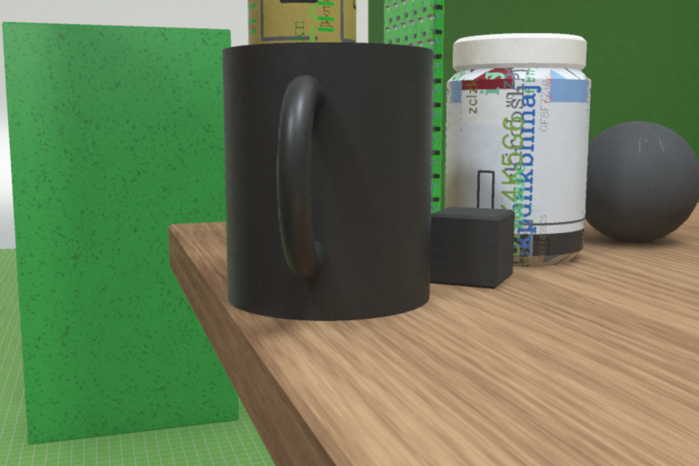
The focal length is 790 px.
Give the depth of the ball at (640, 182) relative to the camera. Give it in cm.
The camera is 40.4 cm from the ball at (640, 182).
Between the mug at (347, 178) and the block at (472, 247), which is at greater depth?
That would be the block.
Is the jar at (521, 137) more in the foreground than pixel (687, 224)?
Yes.
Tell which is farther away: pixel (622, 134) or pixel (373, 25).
Looks like pixel (373, 25).
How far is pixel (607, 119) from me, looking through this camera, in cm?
Depth: 347.6 cm.
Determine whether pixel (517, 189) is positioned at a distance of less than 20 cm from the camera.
No.
